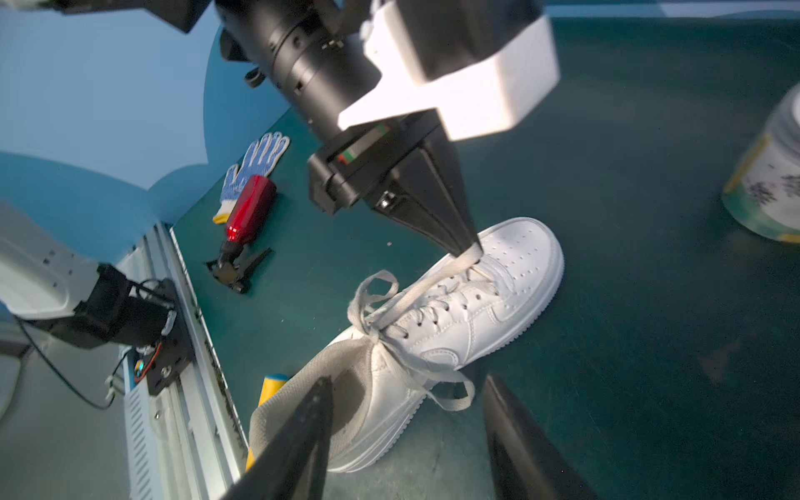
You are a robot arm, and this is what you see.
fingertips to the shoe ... 5.7 inches
